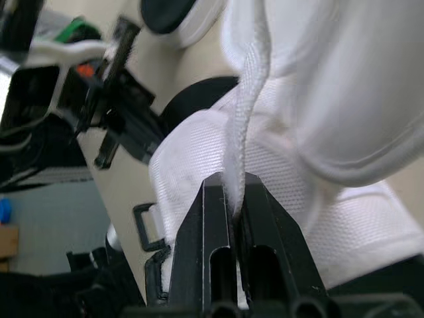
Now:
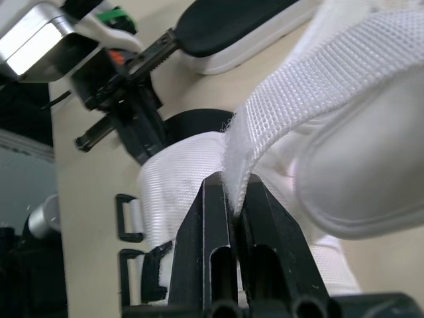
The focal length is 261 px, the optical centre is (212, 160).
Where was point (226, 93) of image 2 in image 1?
[212, 57]
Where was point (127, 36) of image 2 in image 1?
[89, 45]
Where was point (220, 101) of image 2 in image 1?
[208, 68]
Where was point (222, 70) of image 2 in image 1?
[199, 35]
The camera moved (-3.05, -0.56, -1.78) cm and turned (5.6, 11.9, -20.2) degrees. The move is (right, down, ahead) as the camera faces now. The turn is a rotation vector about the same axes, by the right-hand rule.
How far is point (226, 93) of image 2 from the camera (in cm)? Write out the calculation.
Same point in image 1: (212, 57)
Lens distortion: small
Corrected for the turn = (212, 57) rotated by (-5.6, -11.9, 20.2) degrees = (190, 81)
Parallax in x = 190 − 226 = -36 px
Pixels from centre = 190 − 212 = -22 px
Depth = (focal length × move right − pixels from centre × move ahead) ÷ parallax = (261 × (-3.05) − (-22) × (-1.78)) ÷ (-36) = (-796.05 − 39.16) ÷ (-36) = -835.21 ÷ (-36) = 23.2 cm
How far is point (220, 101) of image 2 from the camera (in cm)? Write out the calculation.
Same point in image 1: (208, 68)
Lens distortion: small
Corrected for the turn = (208, 68) rotated by (-5.6, -11.9, 20.2) degrees = (182, 89)
Parallax in x = 182 − 220 = -38 px
Pixels from centre = 182 − 212 = -30 px
Depth = (focal length × move right − pixels from centre × move ahead) ÷ parallax = (261 × (-3.05) − (-30) × (-1.78)) ÷ (-38) = (-796.05 − 53.4) ÷ (-38) = -849.45 ÷ (-38) = 22.4 cm
